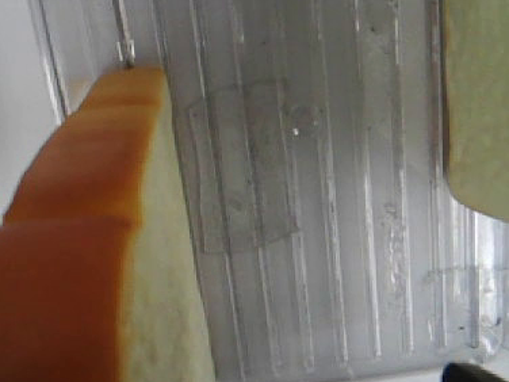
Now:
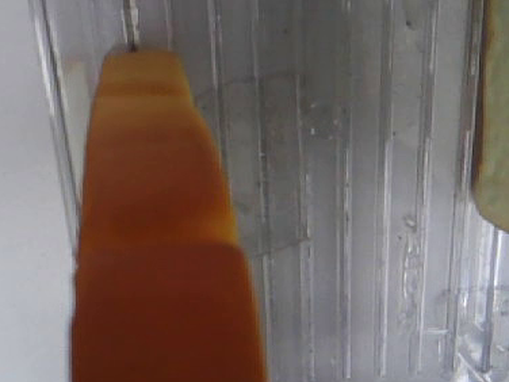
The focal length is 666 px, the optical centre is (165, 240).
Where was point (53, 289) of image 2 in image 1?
hidden
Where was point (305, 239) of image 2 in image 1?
[295, 230]
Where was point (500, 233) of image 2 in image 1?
[475, 216]
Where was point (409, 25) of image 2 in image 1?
[374, 30]
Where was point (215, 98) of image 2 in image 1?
[205, 106]
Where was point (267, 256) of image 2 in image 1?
[262, 248]
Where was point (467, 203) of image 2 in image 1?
[442, 189]
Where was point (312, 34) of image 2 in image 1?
[288, 43]
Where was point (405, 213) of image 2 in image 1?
[385, 201]
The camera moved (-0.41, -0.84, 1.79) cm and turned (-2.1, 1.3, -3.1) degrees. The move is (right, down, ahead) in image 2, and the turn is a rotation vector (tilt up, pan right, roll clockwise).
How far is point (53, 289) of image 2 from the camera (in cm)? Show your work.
Same point in image 1: hidden, so can't triangulate
Estimated depth ≈ 19.8 cm
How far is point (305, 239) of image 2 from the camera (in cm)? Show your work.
Same point in image 1: (295, 230)
Lens distortion: small
Corrected for the turn = (295, 230) rotated by (2.1, -1.3, 3.1) degrees = (281, 212)
Shift in y = 212 − 239 = -27 px
Pixels from centre = 212 − 240 = -28 px
Depth = (focal length × move down − pixels from centre × move ahead) / shift = (666 × (-0.84) − (-28) × 1.79) / (-27) = (-559.44 − (-50.12)) / (-27) = -509.32 / (-27) = 18.9 cm
